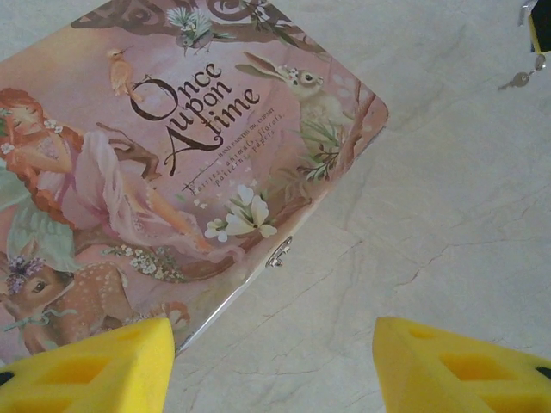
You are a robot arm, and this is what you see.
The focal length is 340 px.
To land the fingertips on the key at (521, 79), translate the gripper two hundred eighty-two millimetres right, thirty-seven millimetres up and three hundred thirty-three millimetres forward.
